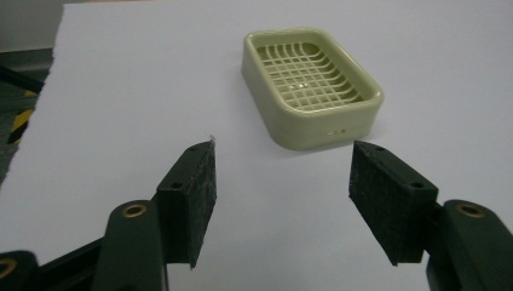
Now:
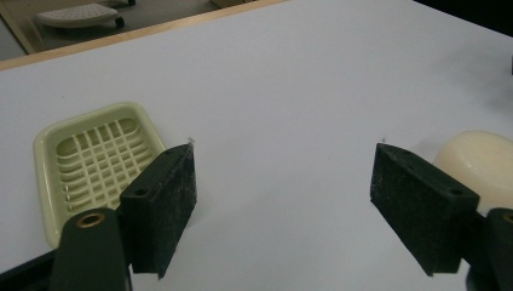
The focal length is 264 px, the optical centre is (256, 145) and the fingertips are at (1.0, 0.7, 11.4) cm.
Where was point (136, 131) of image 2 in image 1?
[317, 55]
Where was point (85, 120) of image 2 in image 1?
[279, 35]
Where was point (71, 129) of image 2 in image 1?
[268, 39]
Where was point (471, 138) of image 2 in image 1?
out of view
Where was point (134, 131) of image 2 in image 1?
[316, 55]
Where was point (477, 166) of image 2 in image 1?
out of view
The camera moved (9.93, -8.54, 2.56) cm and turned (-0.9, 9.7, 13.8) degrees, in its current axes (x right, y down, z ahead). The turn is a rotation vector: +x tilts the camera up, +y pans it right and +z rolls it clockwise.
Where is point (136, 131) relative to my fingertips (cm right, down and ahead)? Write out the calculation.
In image 1: (317, 55)
Lens distortion: small
Without the rotation = (317, 55) rotated by (0.9, -9.7, -13.8) degrees = (249, 45)
Disparity in x = 249 - 136 = 113 px
Pixels from centre = 249 - 256 = -7 px
Depth = (focal length · move right - pixels from centre · move ahead) / disparity = (264 · 9.93 - (-7) · 2.56) / 113 = (2621.52 - (-17.92)) / 113 = 2639.44 / 113 = 23.4 cm
Right of the camera ≈ -10.8 cm
Down from the camera ≈ -1.3 cm
From the fingertips = (right, down, depth) - fingertips = (-10.8, -1.3, 23.4) - (1.0, 0.7, 11.4) = (-11.8, -2.0, 12.0) cm
Is that point where the fingertips would close? no
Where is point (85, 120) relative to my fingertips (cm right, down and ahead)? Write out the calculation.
In image 1: (279, 35)
Lens distortion: small
Without the rotation = (279, 35) rotated by (0.9, -9.7, -13.8) degrees = (207, 32)
Disparity in x = 207 - 85 = 122 px
Pixels from centre = 207 - 256 = -49 px
Depth = (focal length · move right - pixels from centre · move ahead) / disparity = (264 · 9.93 - (-49) · 2.56) / 122 = (2621.52 - (-125.44)) / 122 = 2746.96 / 122 = 22.5 cm
Right of the camera ≈ -14.8 cm
Down from the camera ≈ -2.2 cm
From the fingertips = (right, down, depth) - fingertips = (-14.8, -2.2, 22.5) - (1.0, 0.7, 11.4) = (-15.8, -2.9, 11.1) cm
Is that point where the fingertips would close? no
